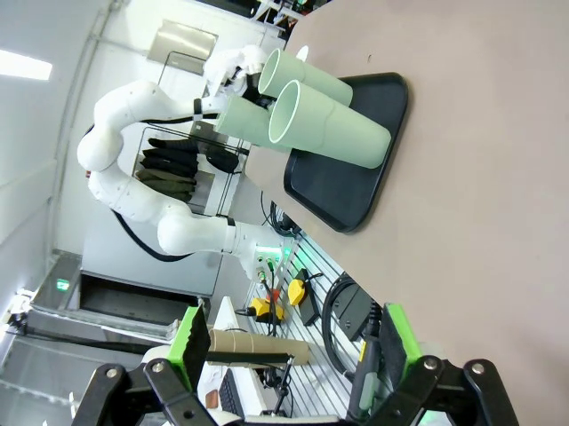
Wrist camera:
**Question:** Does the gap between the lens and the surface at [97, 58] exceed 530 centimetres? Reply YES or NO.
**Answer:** NO.

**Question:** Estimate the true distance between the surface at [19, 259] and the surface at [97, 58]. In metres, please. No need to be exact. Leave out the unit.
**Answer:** 2.76

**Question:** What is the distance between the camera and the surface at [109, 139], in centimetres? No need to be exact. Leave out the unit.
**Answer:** 75

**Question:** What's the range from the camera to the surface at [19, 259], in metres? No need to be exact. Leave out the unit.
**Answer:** 2.83

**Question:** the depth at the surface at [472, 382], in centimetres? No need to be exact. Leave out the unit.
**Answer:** 8

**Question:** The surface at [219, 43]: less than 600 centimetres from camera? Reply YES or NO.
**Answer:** YES.

